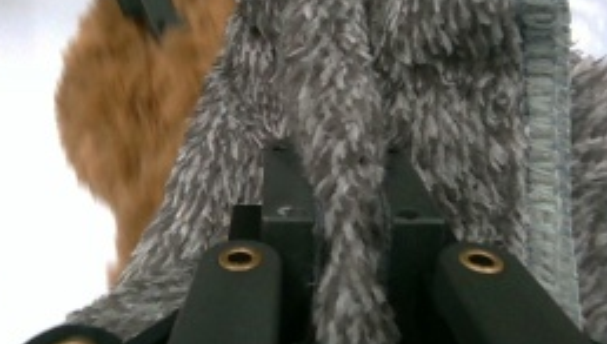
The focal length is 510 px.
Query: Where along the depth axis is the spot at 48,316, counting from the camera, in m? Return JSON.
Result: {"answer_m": 0.220}
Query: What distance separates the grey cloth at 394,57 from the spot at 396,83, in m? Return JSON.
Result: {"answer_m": 0.006}
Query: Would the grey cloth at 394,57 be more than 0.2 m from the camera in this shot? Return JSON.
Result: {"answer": false}
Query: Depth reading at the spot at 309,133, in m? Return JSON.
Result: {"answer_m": 0.095}
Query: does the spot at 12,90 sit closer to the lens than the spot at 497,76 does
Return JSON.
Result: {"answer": false}
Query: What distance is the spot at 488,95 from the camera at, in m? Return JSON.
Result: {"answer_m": 0.106}
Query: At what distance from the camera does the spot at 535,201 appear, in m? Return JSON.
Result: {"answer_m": 0.099}
